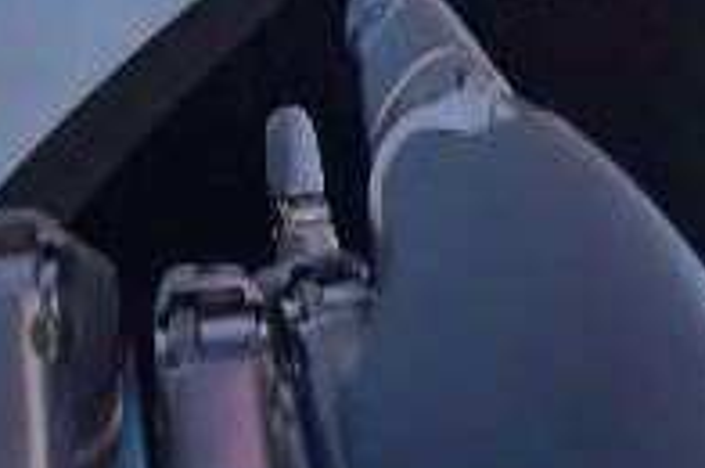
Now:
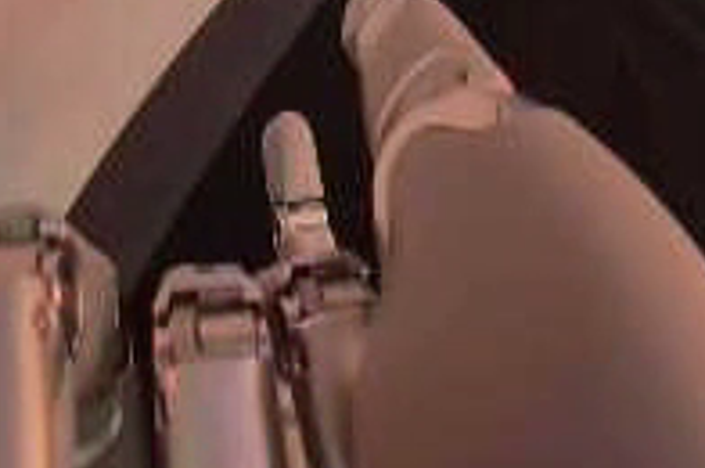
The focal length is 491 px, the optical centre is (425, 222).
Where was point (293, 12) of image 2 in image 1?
[145, 116]
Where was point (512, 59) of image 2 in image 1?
hidden
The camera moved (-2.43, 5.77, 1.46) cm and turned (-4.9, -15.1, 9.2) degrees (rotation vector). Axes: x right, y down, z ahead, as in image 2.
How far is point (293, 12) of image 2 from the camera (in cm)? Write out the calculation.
Match in image 1: (145, 116)
Lens distortion: too large to triangulate
Depth by eye ~ 33.1 cm
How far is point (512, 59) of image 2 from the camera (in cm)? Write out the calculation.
Match in image 1: hidden, so can't triangulate
Depth by eye ~ 80.4 cm
